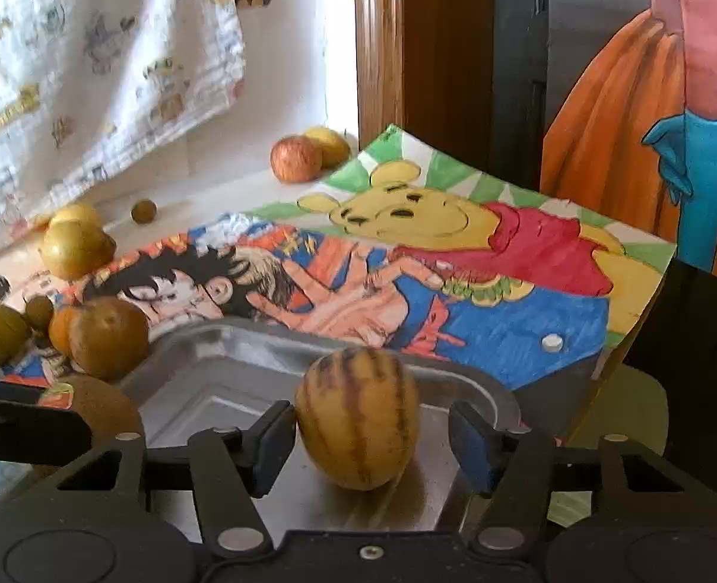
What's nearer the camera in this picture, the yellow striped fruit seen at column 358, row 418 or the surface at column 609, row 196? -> The yellow striped fruit seen at column 358, row 418 is nearer the lens.
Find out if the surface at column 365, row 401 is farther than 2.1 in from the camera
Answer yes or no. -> Yes.
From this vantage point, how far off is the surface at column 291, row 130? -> Depth: 58.3 cm.
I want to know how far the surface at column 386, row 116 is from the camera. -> Roughly 54.0 cm from the viewpoint.
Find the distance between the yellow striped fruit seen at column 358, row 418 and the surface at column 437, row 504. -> 6.7 cm or so.
